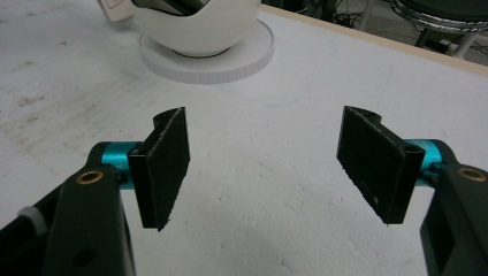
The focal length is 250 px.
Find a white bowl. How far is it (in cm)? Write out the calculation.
Position in the image: (198, 35)
Opposite edges: (147, 34), (251, 24)
Apparent span = sqrt((251 - 147)^2 + (34 - 24)^2) = 104 px
Physical span ≈ 10.7 cm
Distance from the camera = focal length * physical span / apparent span = 250 * 10.7 / 104 = 25.7 cm
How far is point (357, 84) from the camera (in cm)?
27.4
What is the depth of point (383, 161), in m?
0.082
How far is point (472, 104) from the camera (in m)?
0.256
